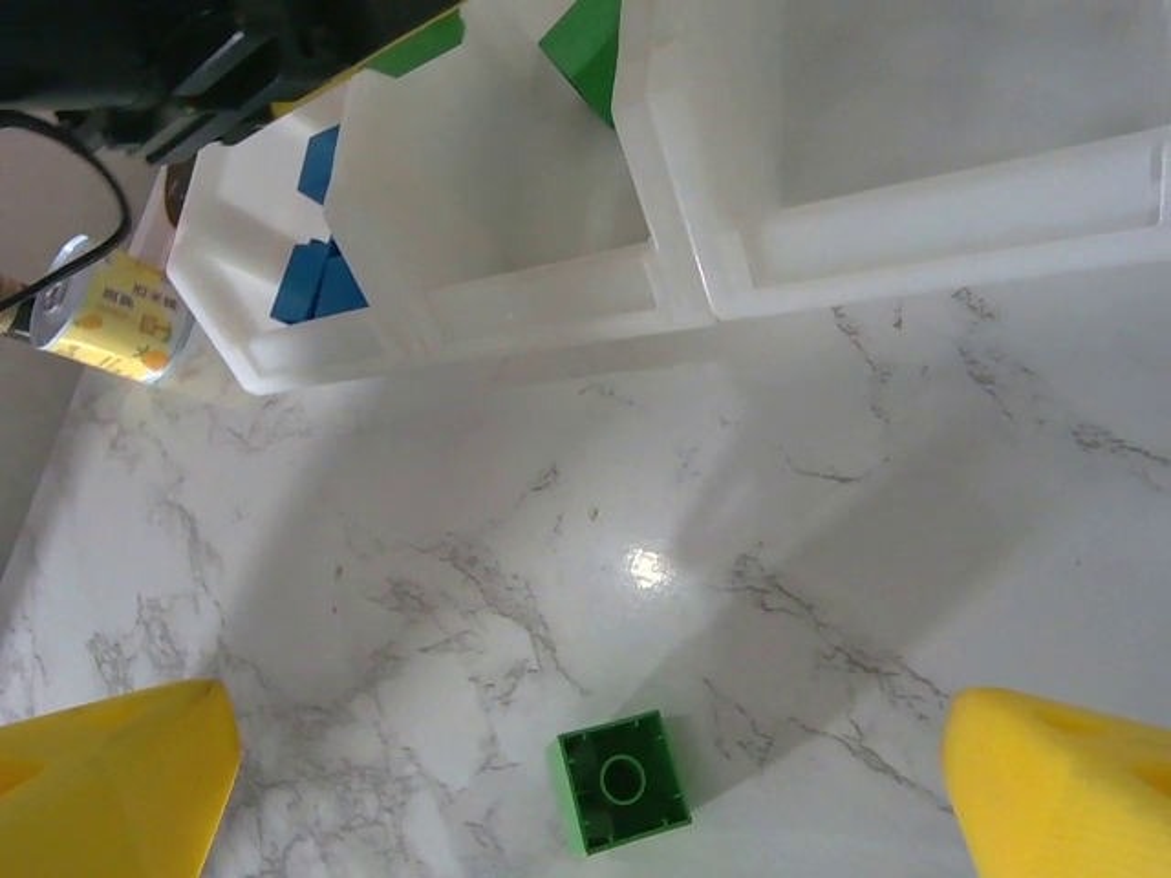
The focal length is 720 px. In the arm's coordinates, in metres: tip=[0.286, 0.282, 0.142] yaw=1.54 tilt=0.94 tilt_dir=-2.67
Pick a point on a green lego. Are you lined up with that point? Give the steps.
Green lego: pixel (619, 794)
Spot straight below the gripper: (851, 719)
Error right in the picture ≈ -0.061 m
Error up in the picture ≈ -0.020 m
Picture right, in the arm's axes = (cos(yaw), sin(yaw)) = (cos(1.54), sin(1.54)) = (0.031, 1.000)
Picture up, in the arm's axes = (-sin(yaw), cos(yaw)) = (-1.000, 0.031)
Move = error right · picture right + error up · picture up = -0.061 · (0.031, 1.000) + (-0.020) · (-1.000, 0.031) = (0.018, -0.062) m
Goal = tip + move = (0.286, 0.282) + (0.018, -0.062) = (0.304, 0.220) m
Distance to move = √(0.018² + (-0.062)²) = 0.065 m
Lined up (within 0.02 m)? 0.065 ≥ 0.02, so no
